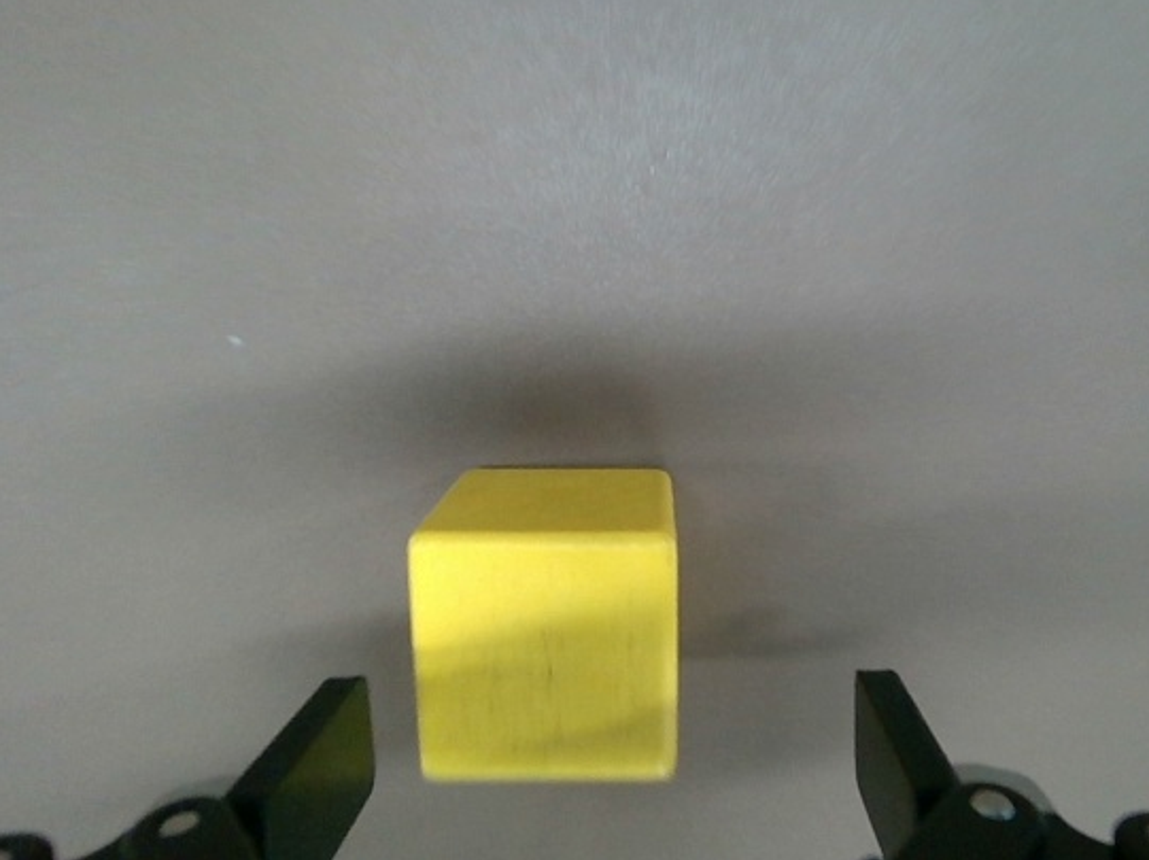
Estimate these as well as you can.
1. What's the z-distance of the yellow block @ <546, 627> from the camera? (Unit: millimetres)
The yellow block @ <546, 627> sits about 151 mm away.
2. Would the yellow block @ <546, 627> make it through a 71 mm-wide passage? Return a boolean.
true
